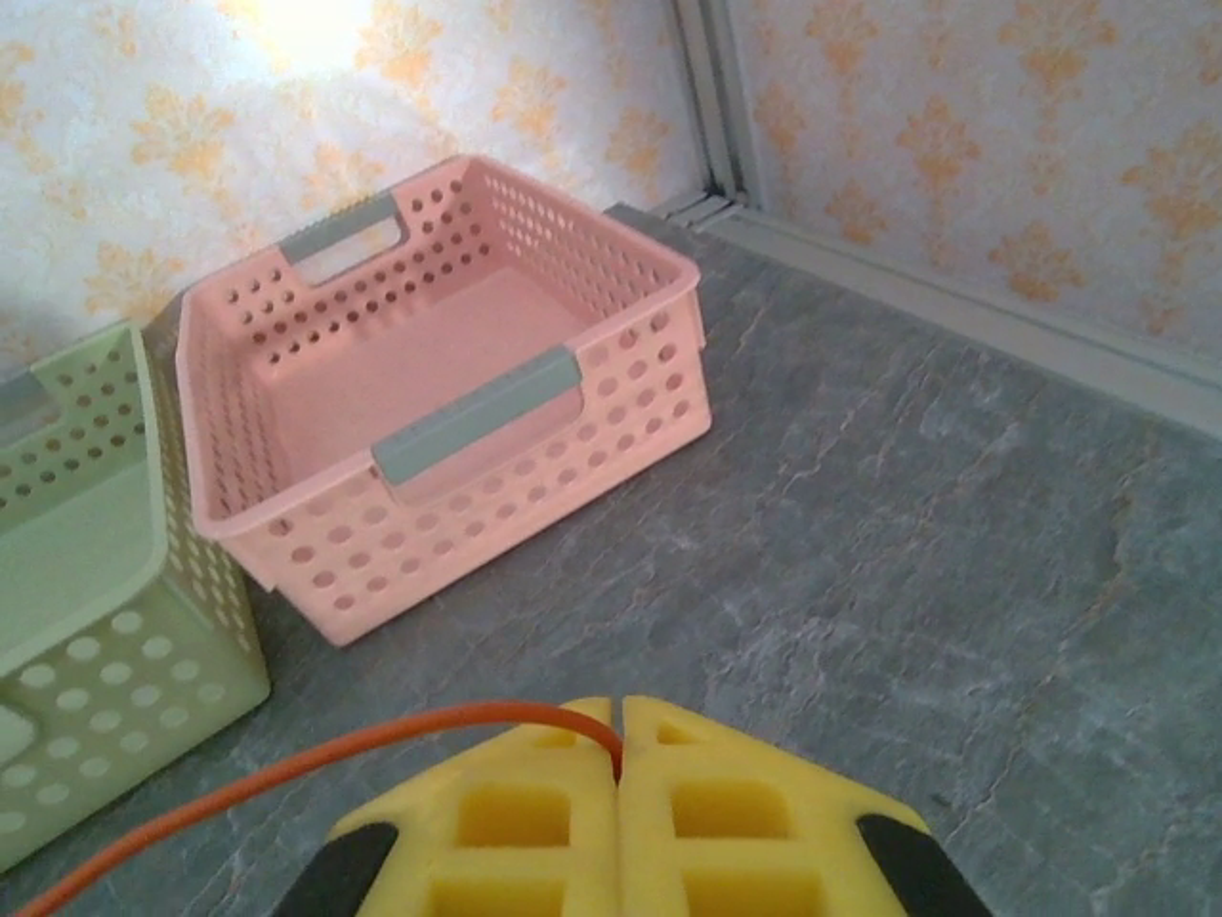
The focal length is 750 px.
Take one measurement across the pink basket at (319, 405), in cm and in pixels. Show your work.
True size ≈ 20.9 cm
Edges: (193, 508), (656, 243)
Size in the image = √((656 - 193)² + (508 - 243)²) = 533 px
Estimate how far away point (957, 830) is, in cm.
19.8
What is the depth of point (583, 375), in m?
0.285
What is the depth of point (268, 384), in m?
0.494
